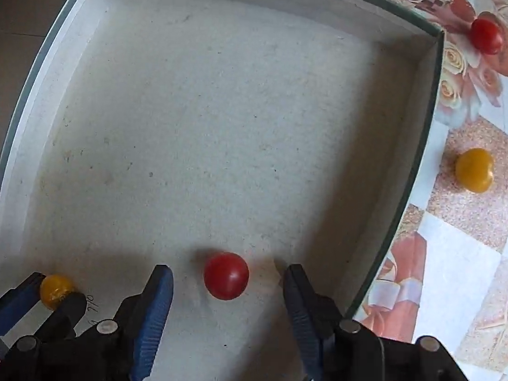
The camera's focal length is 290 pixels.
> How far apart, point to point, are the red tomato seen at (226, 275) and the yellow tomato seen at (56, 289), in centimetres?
11 centimetres
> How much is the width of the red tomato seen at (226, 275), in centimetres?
2 centimetres
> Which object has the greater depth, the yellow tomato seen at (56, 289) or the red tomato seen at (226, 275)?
the yellow tomato
